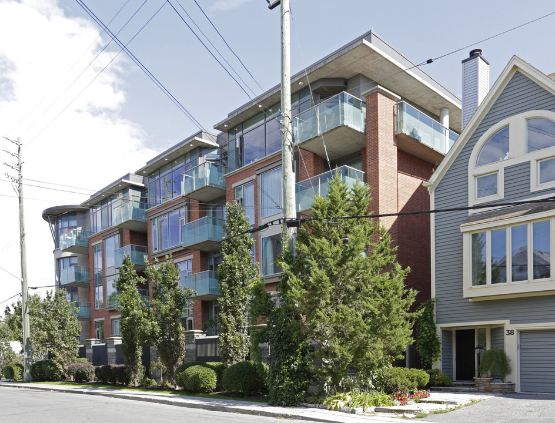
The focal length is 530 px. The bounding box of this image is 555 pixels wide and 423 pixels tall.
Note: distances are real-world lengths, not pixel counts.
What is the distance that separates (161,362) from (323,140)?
12065 mm

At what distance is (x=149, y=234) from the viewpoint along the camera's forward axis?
1465 inches

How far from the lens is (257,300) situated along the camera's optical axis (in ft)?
55.3

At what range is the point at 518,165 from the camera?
18.4 m

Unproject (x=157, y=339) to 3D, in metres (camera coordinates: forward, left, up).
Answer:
(23.31, 5.23, -5.61)

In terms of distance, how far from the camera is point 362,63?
913 inches

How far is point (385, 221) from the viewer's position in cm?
2197

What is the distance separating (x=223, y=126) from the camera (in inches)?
1200

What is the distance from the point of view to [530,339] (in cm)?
1781

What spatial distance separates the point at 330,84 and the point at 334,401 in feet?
49.2

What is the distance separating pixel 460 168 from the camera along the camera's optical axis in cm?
2028

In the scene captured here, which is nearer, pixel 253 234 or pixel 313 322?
pixel 313 322

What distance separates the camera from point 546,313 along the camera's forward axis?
17.3 m

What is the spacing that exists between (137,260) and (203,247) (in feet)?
28.2

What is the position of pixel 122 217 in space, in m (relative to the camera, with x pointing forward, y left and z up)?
(38.56, 11.19, -0.40)

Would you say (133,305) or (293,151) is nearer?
(293,151)

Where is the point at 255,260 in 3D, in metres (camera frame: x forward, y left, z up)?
(27.16, 1.12, -2.50)

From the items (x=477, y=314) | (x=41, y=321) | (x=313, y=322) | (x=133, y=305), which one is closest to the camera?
(x=313, y=322)

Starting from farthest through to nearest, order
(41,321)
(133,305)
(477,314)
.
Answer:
(41,321) → (133,305) → (477,314)

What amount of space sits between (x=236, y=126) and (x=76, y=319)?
15.1m

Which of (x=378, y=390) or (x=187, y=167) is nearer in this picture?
(x=378, y=390)

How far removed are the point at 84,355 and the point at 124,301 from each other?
1297 cm

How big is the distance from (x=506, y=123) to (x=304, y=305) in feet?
33.1
